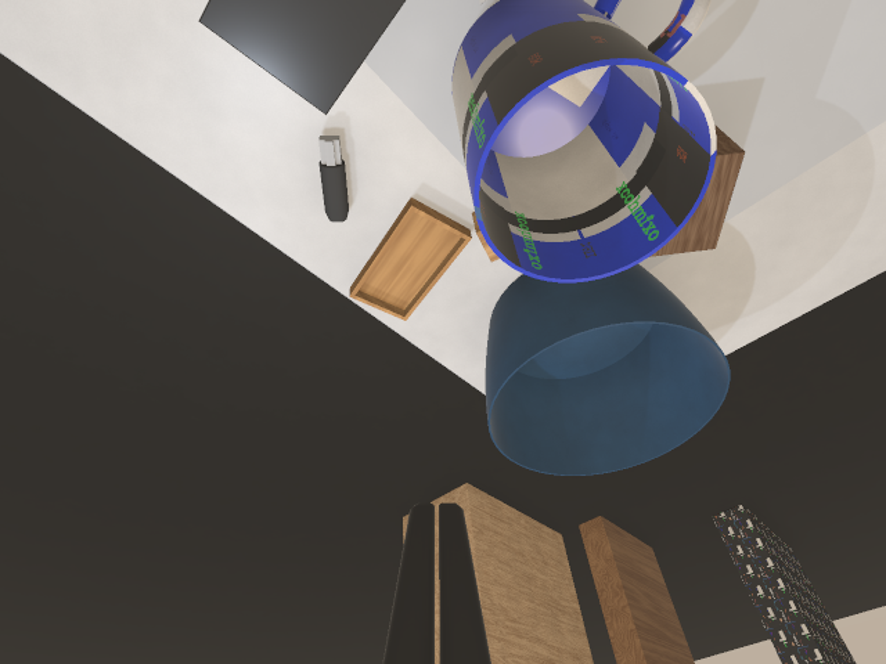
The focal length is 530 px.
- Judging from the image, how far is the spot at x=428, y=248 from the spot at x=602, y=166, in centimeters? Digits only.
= 13.1
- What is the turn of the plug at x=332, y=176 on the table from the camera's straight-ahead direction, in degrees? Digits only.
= 7
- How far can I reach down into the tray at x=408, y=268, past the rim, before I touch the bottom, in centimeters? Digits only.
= 0.8
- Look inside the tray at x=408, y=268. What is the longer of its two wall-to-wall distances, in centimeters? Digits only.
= 8.1
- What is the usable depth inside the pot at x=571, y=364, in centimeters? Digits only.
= 9.0
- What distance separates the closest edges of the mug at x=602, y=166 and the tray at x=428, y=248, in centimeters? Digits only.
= 5.2
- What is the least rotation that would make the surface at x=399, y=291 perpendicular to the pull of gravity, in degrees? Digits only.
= 0
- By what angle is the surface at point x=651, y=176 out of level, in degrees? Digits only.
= 89
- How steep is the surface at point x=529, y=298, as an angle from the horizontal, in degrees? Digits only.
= 80
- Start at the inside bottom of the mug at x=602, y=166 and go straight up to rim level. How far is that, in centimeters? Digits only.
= 12.2
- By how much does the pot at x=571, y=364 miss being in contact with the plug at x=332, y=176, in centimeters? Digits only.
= 12.8
